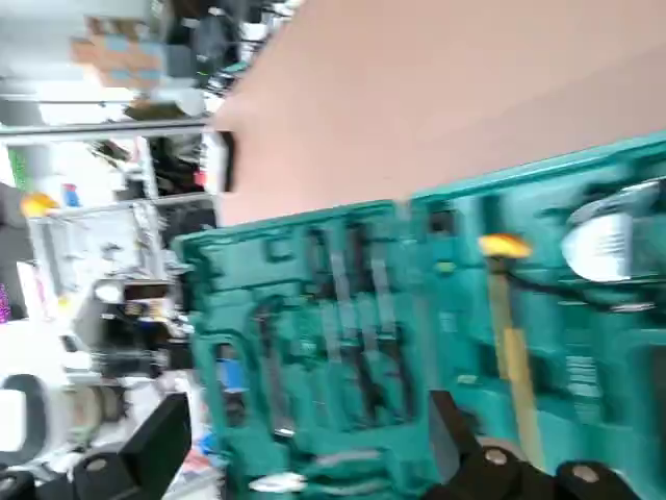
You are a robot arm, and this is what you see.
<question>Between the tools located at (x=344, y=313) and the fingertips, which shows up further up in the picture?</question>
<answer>the tools located at (x=344, y=313)</answer>
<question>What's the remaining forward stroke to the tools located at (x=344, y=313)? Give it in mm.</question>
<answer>269 millimeters</answer>
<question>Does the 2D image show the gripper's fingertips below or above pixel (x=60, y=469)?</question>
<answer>above</answer>
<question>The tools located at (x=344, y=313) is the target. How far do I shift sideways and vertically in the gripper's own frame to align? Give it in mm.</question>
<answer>19 millimeters to the right and 41 millimeters down</answer>
